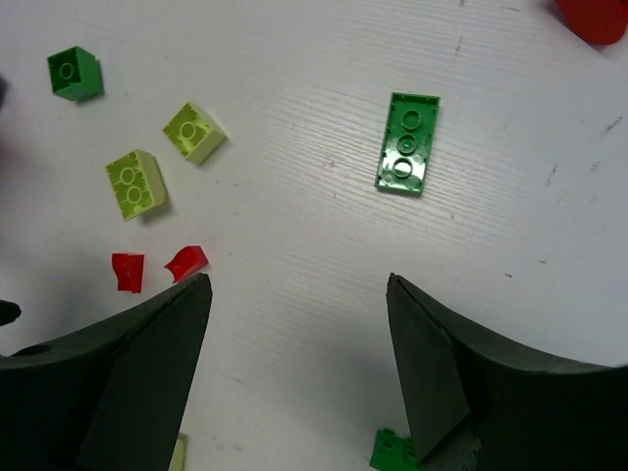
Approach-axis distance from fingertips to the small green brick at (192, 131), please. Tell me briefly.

Roughly 16.4cm ahead of the tips.

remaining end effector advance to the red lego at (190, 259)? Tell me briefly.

Approximately 9.2cm.

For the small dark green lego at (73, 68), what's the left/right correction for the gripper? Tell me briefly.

Looks like 19.0cm left.

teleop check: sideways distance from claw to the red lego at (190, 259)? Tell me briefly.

Around 8.8cm left.

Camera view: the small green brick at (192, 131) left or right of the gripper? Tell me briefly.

Going by the photo, left.

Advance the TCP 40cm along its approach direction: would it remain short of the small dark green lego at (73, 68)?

no

